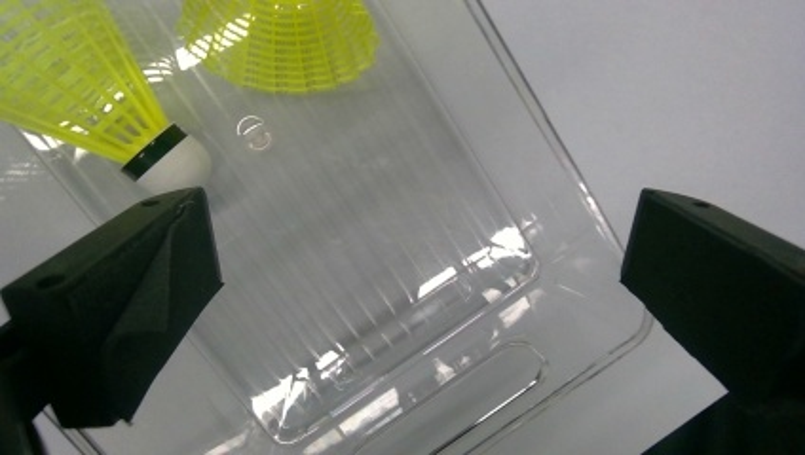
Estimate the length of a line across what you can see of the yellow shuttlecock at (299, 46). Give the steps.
Real size ≈ 6.9 cm
Edge pixels: (187, 46), (376, 46)
Apparent size = 376 − 187 = 189 px
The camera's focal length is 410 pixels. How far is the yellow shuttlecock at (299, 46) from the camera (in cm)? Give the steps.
Distance = focal length × real size / apparent size = 410 × 6.9 / 189 = 15.0 cm
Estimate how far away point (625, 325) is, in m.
0.214
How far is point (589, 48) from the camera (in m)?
0.192
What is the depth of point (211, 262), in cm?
8.8
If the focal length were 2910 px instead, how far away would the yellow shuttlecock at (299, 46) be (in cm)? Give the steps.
Distance = focal length × real size / apparent size = 2910 × 6.9 / 189 = 106.2 cm
